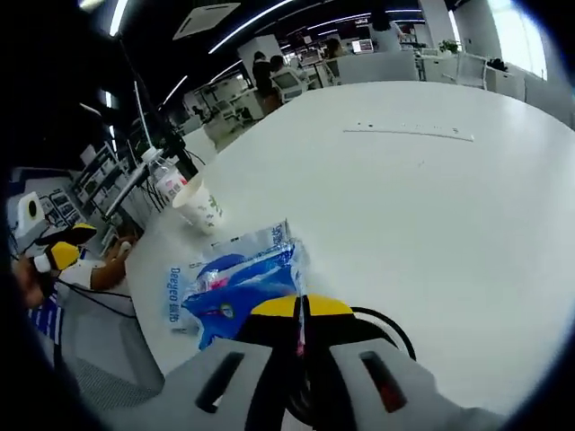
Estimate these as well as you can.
Depth estimate for point (234, 109), please. (Unit: cm) Reply in plain English.

Estimated at 389.4 centimetres.

Would point (220, 75) be more than 300 centimetres from the camera in this shot?

Yep

how much deeper in the frame is point (289, 167) than point (381, 313)
(Unit: cm) Reply in plain English.

Around 23.5 centimetres deeper.

Does point (342, 158) appear closer to the camera than point (408, 106) in this picture?

Yep

